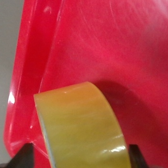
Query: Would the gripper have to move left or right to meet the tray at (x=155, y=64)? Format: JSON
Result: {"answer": "right"}
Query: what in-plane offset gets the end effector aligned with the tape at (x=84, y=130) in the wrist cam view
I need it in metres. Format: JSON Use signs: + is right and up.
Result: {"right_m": 0.003, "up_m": 0.028}
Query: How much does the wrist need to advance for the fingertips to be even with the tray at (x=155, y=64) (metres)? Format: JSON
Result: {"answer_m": 0.008}
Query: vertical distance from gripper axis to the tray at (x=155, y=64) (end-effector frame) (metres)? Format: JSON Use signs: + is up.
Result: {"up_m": 0.077}
